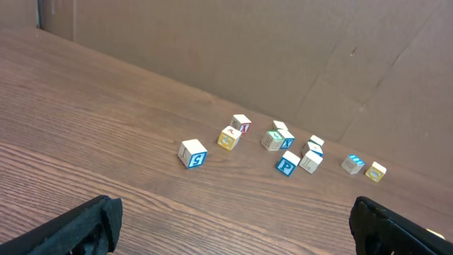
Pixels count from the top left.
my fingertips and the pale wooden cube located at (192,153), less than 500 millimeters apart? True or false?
true
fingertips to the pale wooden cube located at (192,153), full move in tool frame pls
50 millimeters left, 111 millimeters down and 219 millimeters forward
